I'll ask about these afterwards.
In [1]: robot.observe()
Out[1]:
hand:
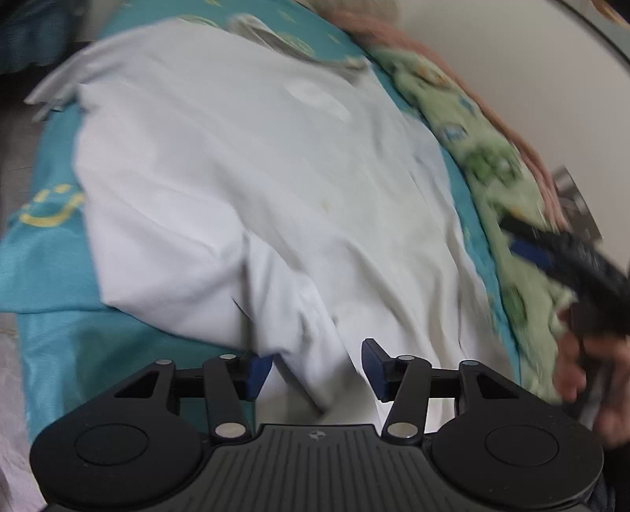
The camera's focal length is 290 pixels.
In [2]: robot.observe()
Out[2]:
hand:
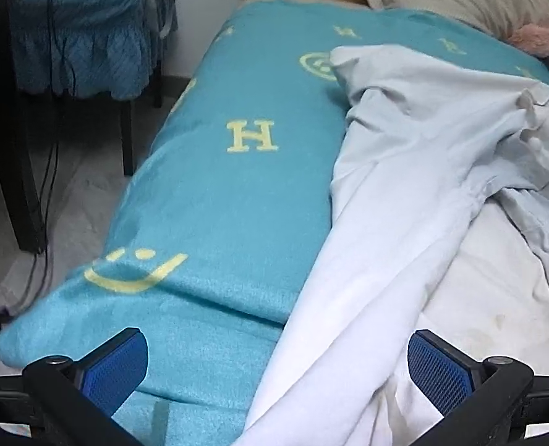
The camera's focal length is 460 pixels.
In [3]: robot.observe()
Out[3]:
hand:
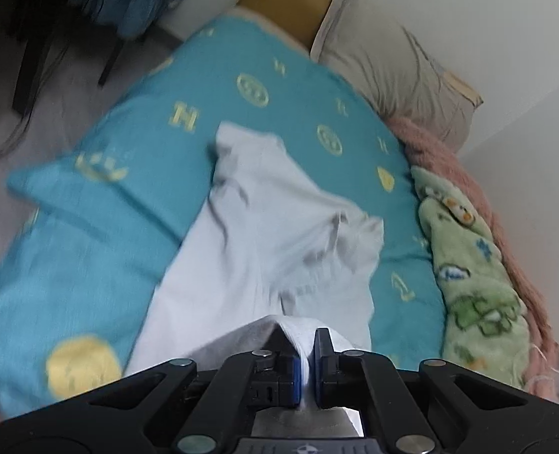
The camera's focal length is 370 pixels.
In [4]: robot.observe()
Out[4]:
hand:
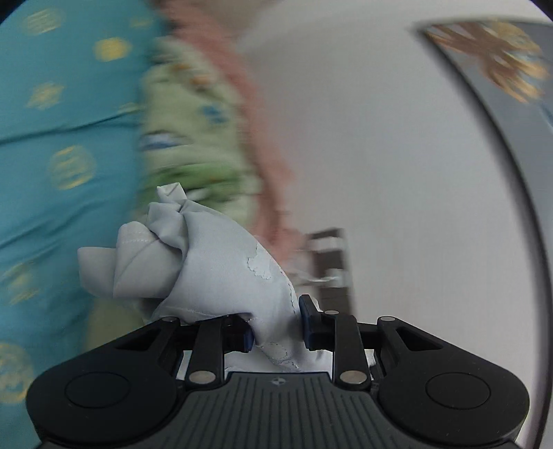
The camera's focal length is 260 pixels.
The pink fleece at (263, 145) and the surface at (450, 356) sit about 56.6 cm from each other.
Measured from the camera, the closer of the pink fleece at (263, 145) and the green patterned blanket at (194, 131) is the green patterned blanket.
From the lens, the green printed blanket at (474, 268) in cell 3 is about 80.6 cm away.
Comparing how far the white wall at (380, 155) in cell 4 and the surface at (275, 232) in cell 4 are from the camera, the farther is the white wall at (380, 155) in cell 4.
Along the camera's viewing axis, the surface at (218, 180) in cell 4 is 44.0 cm out.
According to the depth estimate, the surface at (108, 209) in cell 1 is 14.6 cm from the camera.
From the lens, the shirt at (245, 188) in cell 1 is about 20.0 cm away.
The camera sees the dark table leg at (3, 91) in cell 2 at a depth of 57.0 cm.
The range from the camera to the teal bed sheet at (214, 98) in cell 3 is 59.1 cm.
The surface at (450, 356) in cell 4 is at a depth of 6.0 cm.
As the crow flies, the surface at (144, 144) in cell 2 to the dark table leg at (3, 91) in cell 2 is 50.1 cm.
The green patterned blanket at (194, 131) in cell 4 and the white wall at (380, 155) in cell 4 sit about 46.0 cm from each other.
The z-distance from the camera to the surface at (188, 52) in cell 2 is 119.9 cm.
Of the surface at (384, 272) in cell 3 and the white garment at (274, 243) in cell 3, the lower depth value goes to the white garment at (274, 243) in cell 3.
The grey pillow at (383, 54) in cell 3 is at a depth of 101.6 cm.
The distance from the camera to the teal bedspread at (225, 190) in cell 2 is 33.3 cm.
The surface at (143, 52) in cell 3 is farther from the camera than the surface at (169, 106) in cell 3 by 64.2 cm.
